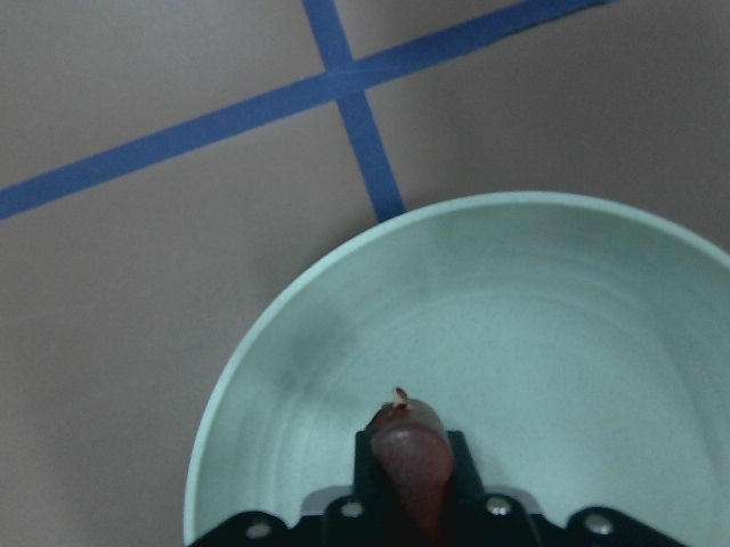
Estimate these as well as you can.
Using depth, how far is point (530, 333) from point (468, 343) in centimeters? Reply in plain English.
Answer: 2.1 centimetres or so.
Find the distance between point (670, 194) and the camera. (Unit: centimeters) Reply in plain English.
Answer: 17.3 centimetres or so.
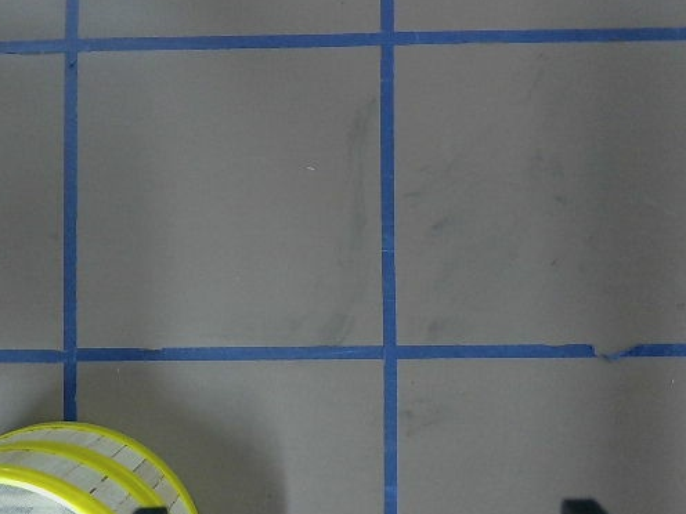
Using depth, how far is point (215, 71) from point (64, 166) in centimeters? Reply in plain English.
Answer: 13.7 centimetres or so.
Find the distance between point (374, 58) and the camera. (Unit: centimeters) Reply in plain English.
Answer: 49.3 centimetres or so.
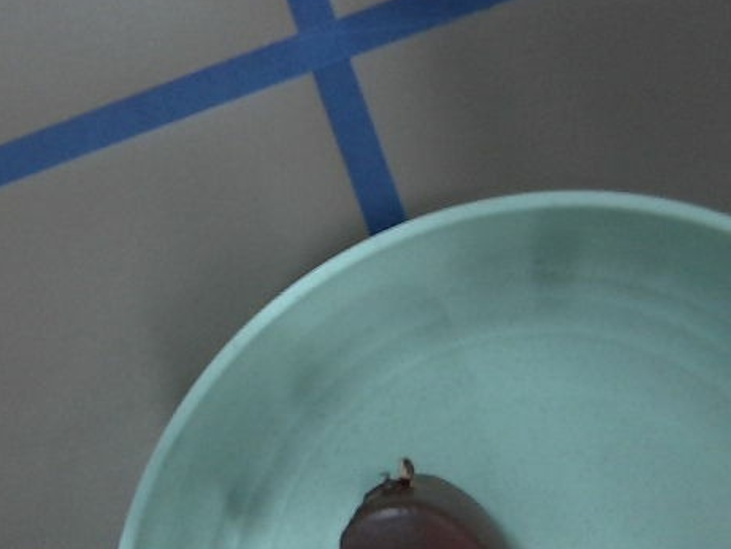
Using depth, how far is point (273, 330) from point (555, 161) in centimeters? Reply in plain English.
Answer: 8.0 centimetres or so.
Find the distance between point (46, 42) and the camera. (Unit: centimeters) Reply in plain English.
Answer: 18.5 centimetres or so.
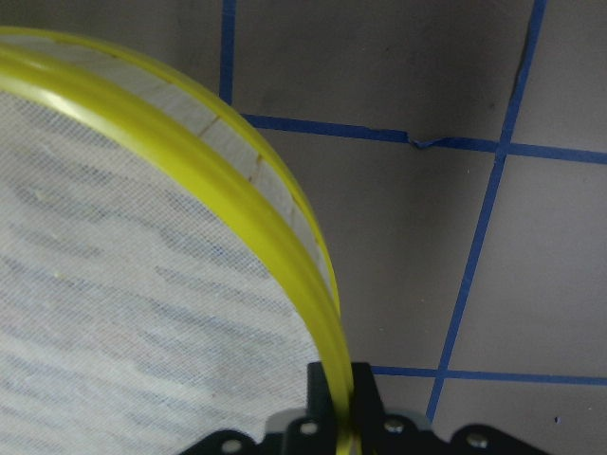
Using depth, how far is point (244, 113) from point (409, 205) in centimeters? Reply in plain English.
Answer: 16.3 centimetres or so.
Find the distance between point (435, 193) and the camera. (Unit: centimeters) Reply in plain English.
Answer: 38.9 centimetres or so.
